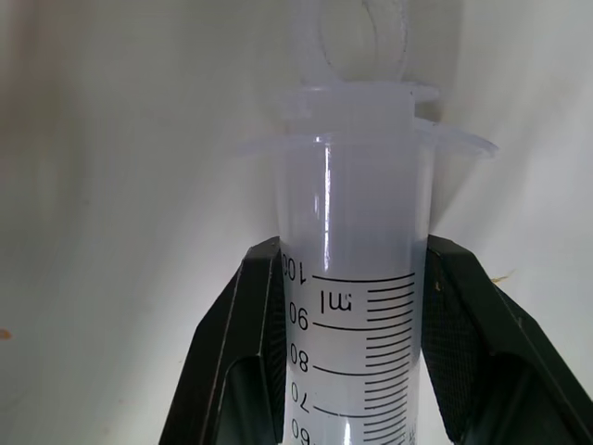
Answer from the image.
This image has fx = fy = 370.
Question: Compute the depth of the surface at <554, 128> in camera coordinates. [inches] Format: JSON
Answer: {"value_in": 3.7}

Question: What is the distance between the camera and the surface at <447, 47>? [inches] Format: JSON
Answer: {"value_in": 3.4}

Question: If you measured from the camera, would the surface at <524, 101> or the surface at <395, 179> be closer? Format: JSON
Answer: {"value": "surface at <395, 179>"}

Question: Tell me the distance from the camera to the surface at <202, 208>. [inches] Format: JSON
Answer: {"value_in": 3.8}

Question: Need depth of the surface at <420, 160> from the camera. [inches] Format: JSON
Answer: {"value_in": 2.9}

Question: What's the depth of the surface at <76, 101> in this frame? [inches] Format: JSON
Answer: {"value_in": 3.6}

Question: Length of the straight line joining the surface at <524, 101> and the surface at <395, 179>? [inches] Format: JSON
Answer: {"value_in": 1.9}

